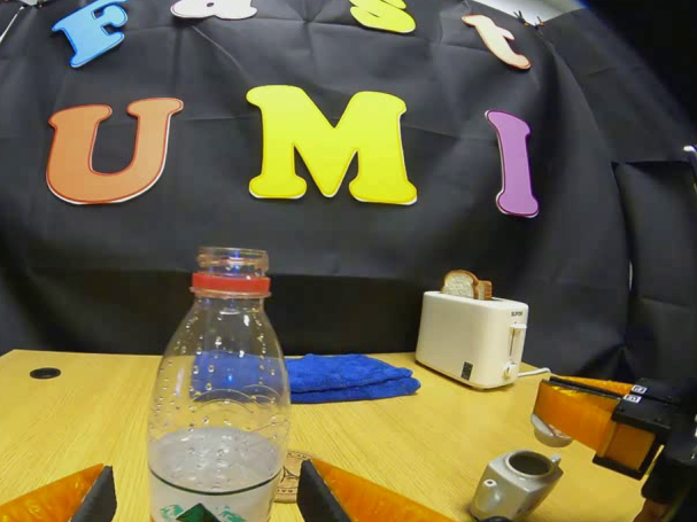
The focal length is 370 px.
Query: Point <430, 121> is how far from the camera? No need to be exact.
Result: around 80 centimetres
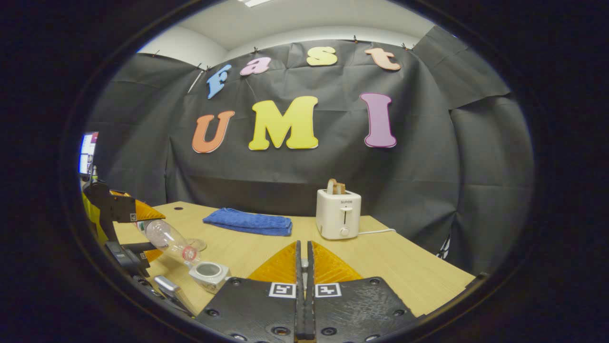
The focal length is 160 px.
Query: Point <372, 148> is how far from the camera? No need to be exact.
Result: around 61 centimetres
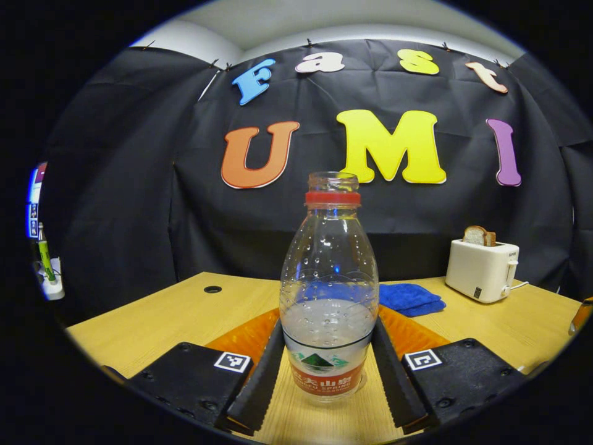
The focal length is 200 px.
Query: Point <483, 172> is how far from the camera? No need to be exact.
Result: around 41 centimetres
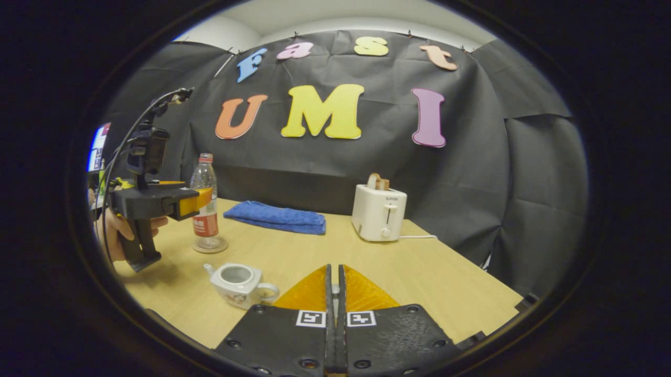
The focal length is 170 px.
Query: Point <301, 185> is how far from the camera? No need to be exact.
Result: around 68 centimetres
